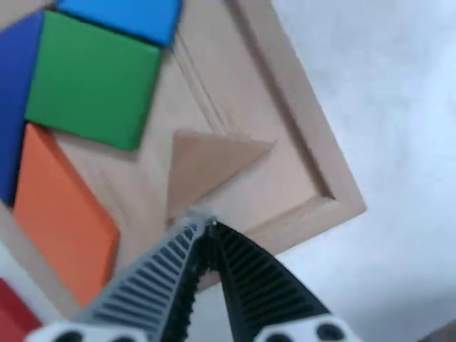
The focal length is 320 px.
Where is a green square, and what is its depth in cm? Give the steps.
Location: (92, 79)
Edges: (37, 65), (150, 99)
Size in the image = sqrt((150 - 37)**2 + (99 - 65)**2) = 118 px
Actual size ~ 3.8 cm
Distance = focal length * actual size / size in the image = 320 * 3.8 / 118 = 10.3 cm
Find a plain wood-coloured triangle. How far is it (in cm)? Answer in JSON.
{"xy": [214, 160], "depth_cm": 12.3}
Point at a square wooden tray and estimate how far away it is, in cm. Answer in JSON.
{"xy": [313, 152], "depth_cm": 12.4}
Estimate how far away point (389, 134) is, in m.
0.125
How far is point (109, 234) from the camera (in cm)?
12.2
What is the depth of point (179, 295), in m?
0.090
